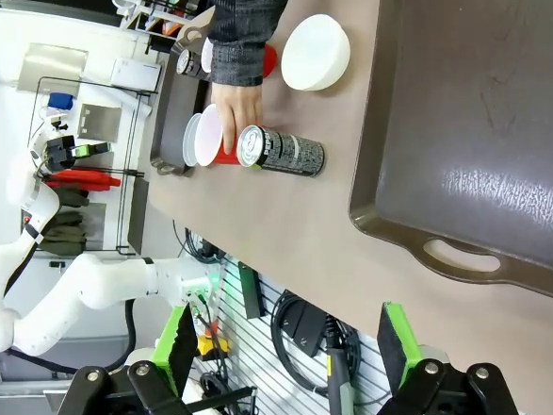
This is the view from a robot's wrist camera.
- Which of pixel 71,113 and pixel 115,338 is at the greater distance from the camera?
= pixel 115,338
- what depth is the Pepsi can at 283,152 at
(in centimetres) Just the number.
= 41.5
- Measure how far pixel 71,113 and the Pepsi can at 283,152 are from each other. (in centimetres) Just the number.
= 362.5
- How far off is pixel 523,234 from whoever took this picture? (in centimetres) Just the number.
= 25.8
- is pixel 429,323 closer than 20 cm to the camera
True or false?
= false
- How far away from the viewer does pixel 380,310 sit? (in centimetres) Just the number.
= 38.4
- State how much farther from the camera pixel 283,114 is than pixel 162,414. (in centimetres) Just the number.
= 47.3
